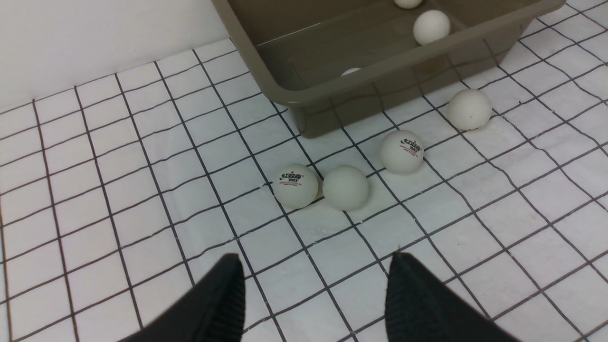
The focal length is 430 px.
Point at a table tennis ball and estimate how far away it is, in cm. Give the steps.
Position in the image: (345, 183)
Edges: (322, 187), (369, 187)
Size in pixels = 369 - 322 = 47 px
True size: about 3.9 cm
Depth = focal length * true size / size in pixels = 430 * 3.9 / 47 = 35.7 cm
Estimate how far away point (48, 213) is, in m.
0.400
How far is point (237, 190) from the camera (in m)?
0.402
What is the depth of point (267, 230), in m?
0.374
